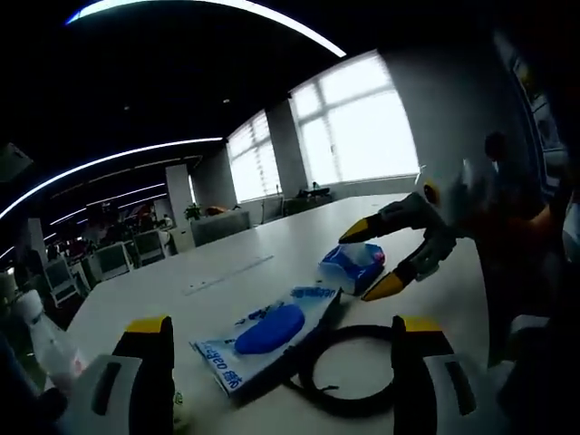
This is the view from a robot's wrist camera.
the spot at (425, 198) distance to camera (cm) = 17.9
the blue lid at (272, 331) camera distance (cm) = 23.1
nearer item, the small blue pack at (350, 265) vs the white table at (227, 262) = small blue pack
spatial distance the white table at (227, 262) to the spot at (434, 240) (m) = 0.613
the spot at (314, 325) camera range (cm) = 22.7
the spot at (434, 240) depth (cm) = 17.6
